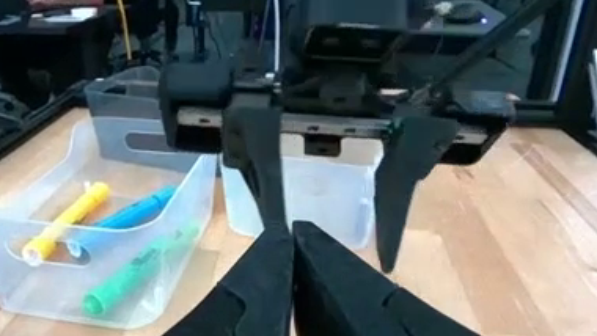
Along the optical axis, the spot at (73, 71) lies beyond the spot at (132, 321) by 171 cm.
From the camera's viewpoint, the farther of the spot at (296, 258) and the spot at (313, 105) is the spot at (313, 105).
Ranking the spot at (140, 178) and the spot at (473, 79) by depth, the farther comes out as the spot at (473, 79).
